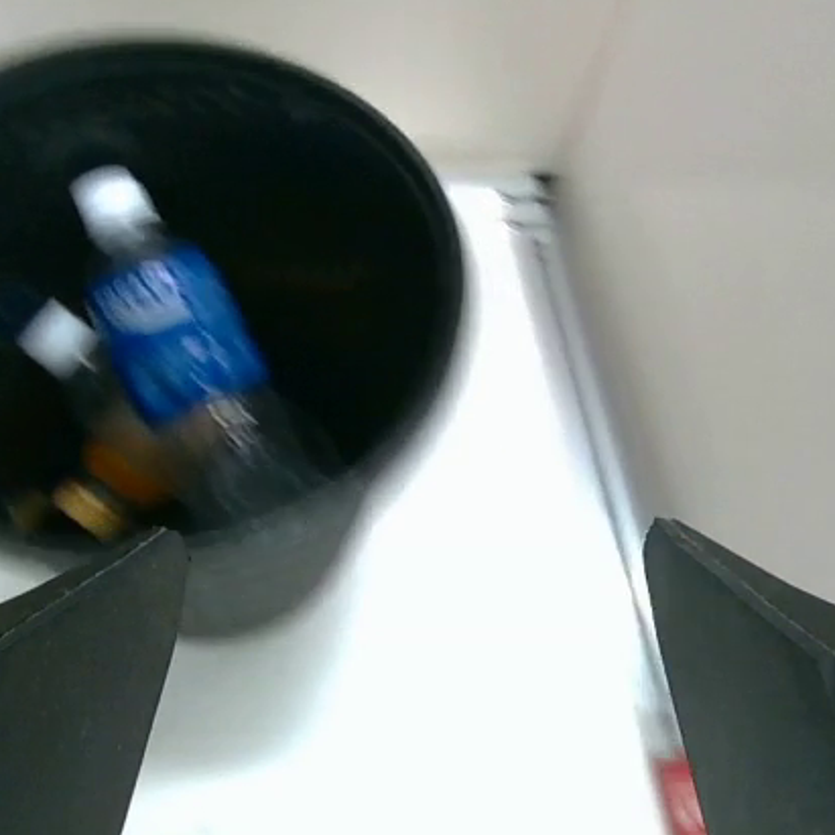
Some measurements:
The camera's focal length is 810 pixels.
Give the distance from the end effector fingertips to the bin at (319, 521).
Options: 4.9 inches | 3.1 inches | 1.3 inches | 2.0 inches
Answer:
4.9 inches
Give the distance from the end effector fingertips to the blue-labelled bottle at (173, 336).
Options: 4.5 inches | 9.8 inches
Answer:
9.8 inches
Give the distance from the end effector fingertips to the orange bottle at (124, 466).
Options: 14.6 inches | 6.6 inches | 9.8 inches
Answer:
14.6 inches
